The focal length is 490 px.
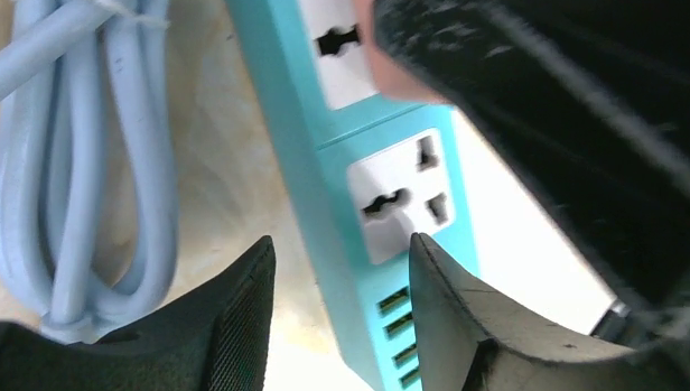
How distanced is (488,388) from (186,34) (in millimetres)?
121

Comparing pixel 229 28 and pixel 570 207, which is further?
pixel 229 28

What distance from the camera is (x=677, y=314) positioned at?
6.5 cm

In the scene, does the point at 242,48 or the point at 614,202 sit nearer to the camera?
the point at 614,202

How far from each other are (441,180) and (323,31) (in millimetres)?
61

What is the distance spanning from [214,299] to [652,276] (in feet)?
0.239

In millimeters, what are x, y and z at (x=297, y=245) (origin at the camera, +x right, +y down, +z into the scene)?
(-17, 18, 172)

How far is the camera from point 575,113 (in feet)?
0.233

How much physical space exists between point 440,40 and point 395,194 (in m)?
0.070

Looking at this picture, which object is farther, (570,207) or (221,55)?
(221,55)

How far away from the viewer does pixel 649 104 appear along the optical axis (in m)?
0.062

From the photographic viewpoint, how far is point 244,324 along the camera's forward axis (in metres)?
0.098

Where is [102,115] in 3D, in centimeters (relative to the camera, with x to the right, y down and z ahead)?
(-5.7, -1.9, 11.3)

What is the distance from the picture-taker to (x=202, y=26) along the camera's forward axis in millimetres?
140

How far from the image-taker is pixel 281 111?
5.51 inches

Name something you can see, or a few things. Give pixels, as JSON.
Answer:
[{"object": "plug", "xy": [367, 0]}]

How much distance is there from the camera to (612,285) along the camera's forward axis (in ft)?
0.227

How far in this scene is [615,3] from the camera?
0.060 meters
